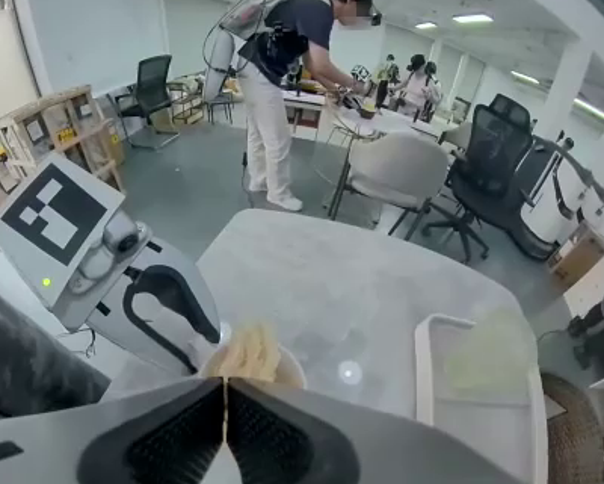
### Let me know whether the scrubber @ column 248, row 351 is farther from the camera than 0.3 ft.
Yep.

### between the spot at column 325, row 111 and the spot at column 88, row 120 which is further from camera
spot at column 325, row 111

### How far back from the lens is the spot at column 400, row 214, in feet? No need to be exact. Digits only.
6

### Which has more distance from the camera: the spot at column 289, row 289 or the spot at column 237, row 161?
spot at column 237, row 161

